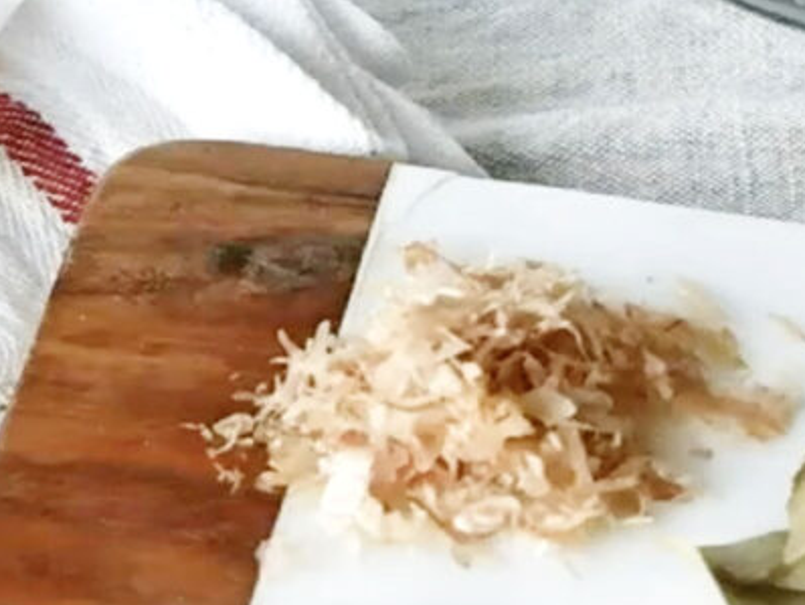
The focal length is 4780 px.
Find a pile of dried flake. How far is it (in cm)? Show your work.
Pixel: (492, 407)
Endpoints: (207, 427), (785, 399)
Apparent size = √((785 − 207)² + (427 − 399)²) = 579 px
Actual size ≈ 9.3 cm
Depth = focal length × actual size / apparent size = 4780 × 9.3 / 579 = 76.8 cm
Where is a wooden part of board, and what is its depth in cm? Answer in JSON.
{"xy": [134, 474], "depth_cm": 76.6}
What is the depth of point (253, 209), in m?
0.818
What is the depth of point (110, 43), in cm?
87.8
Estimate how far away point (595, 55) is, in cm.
89.2
